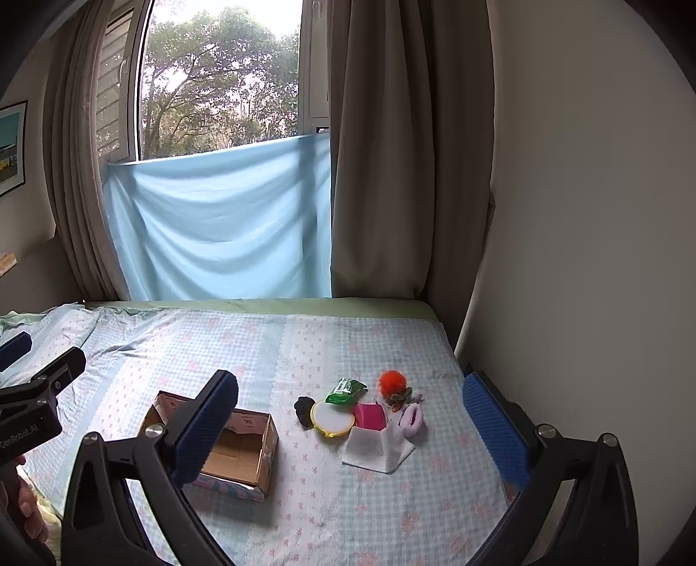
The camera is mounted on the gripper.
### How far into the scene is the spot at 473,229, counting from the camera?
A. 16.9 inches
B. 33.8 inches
B

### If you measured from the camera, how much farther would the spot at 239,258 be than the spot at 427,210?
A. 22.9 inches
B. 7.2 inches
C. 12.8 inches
C

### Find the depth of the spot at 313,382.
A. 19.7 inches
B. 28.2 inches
B

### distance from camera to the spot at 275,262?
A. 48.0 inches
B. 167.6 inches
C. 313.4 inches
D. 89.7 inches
A

